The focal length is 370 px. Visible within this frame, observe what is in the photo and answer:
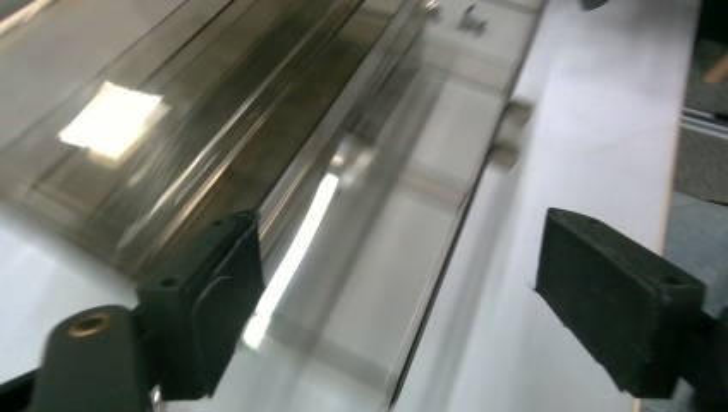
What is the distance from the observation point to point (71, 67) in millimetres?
288

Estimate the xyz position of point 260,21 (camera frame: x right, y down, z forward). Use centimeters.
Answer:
(-8.9, -15.7, 31.5)

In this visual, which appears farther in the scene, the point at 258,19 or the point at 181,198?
the point at 258,19

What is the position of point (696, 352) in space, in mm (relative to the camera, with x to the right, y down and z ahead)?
(56, 25, 62)

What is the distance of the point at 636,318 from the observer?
0.07 m

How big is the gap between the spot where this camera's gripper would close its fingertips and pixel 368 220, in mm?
113

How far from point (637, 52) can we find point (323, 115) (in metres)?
0.26

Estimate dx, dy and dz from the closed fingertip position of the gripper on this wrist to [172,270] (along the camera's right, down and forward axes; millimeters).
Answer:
(-45, 4, -46)

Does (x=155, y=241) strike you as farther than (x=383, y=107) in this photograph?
No

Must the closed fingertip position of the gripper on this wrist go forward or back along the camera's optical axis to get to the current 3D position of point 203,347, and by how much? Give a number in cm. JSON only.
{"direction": "back", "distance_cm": 4.7}

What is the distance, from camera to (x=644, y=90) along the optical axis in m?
0.28

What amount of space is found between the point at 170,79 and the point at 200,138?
0.215ft

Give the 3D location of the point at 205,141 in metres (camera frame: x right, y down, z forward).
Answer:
(-0.109, -0.044, 0.254)

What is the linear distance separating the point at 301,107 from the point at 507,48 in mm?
174

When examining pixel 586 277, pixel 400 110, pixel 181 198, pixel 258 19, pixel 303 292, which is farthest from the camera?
pixel 258 19

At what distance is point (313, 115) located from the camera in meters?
0.27

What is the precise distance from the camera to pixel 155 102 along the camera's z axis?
271mm

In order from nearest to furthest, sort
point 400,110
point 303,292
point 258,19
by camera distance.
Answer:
point 303,292 < point 400,110 < point 258,19

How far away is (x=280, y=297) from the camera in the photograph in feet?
0.67

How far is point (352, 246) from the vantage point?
219 millimetres

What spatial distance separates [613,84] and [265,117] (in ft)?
0.86

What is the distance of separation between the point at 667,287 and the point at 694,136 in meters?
1.33

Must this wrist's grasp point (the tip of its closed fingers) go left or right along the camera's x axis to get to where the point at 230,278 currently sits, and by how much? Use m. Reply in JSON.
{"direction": "left", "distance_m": 0.037}

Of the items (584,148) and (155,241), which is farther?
(584,148)

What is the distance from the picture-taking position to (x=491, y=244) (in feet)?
0.72

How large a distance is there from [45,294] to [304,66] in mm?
221

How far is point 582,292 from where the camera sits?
8.0 centimetres
